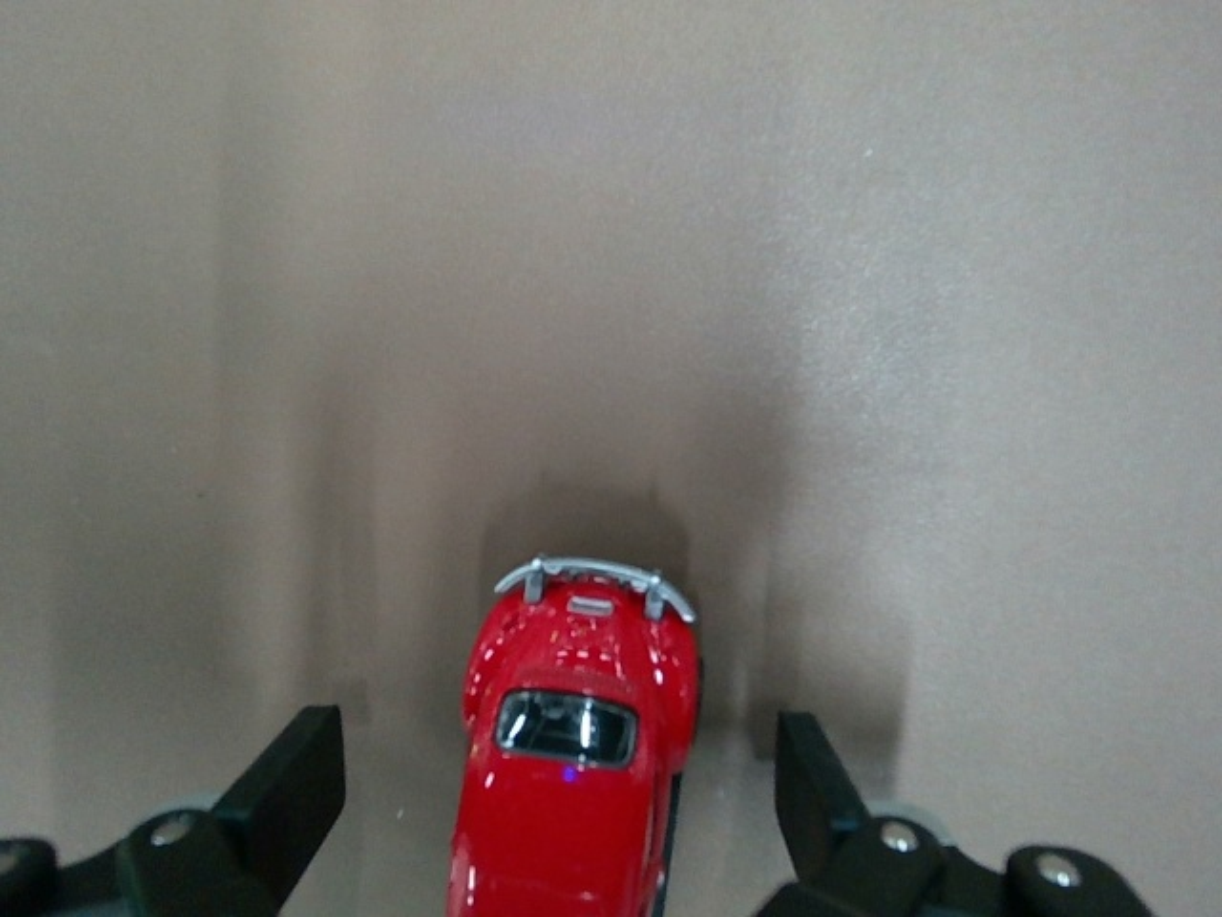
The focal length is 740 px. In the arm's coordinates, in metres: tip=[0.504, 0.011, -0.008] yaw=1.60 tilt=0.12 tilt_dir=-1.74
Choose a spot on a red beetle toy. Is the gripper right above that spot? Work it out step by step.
Red beetle toy: at (571, 749)
Where the gripper would land: (566, 730)
Offset right in the image ≈ 0.008 m
Offset up in the image ≈ 0.016 m (as if seen from straight overhead; perspective puts the point's pixel below the landing spot)
Image right, in the arm's axes = (cos(yaw), sin(yaw)) = (cos(1.60), sin(1.60)) = (-0.029, 1.000)
Image up, in the arm's axes = (-sin(yaw), cos(yaw)) = (-1.000, -0.029)
Move = offset right * image right + offset up * image up = 0.008 * (-0.029, 1.000) + 0.016 * (-1.000, -0.029) = (-0.016, 0.008) m
Goal = tip + move = (0.504, 0.011) + (-0.016, 0.008) = (0.488, 0.019) m
Distance to move = sqrt((-0.016)^2 + 0.008^2) = 0.018 m
Lined up (within 0.02 m)? 0.018 < 0.02, so yes
